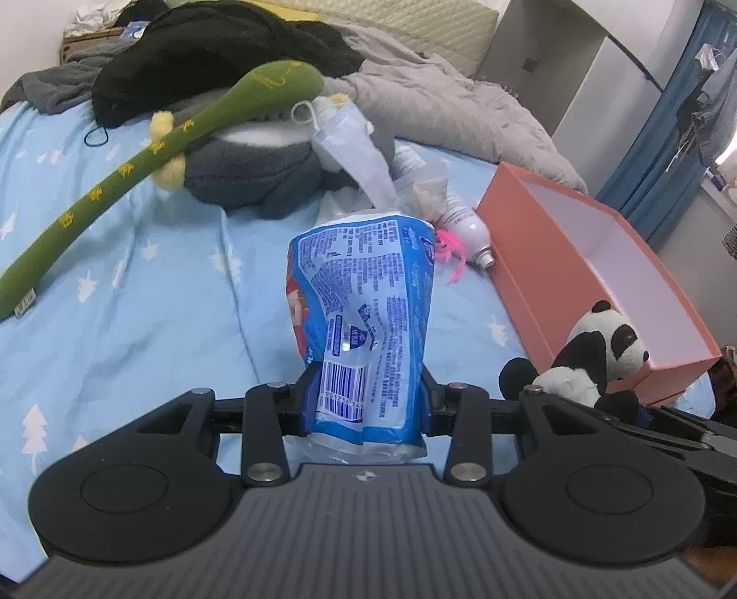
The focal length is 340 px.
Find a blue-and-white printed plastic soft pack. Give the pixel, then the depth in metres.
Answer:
[364,323], 0.126 metres

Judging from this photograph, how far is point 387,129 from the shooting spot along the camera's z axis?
43.6 cm

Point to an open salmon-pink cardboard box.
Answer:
(599,295)

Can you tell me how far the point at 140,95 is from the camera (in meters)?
0.40

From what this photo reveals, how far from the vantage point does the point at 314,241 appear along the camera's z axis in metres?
0.14

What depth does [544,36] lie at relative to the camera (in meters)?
1.50

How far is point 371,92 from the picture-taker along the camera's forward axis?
576 millimetres

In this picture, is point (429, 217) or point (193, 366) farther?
point (429, 217)

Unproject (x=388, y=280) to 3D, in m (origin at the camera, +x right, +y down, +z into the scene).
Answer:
(0.008, -0.003, 0.127)

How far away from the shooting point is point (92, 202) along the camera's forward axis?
22.5 cm

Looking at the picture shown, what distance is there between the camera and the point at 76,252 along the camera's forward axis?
0.24 m

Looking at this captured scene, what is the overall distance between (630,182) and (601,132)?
0.46 metres

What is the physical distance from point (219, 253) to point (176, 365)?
128 millimetres

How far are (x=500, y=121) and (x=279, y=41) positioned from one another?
707mm

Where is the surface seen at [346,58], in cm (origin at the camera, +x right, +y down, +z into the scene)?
(-5.1, -56.4, 70.7)

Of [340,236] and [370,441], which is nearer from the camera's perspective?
[370,441]

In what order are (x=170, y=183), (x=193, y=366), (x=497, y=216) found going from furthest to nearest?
1. (x=497, y=216)
2. (x=170, y=183)
3. (x=193, y=366)

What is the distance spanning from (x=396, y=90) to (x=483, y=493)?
0.70 metres

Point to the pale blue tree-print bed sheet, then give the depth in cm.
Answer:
(138, 323), 22.9 cm

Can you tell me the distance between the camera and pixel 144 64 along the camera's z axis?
0.38 m
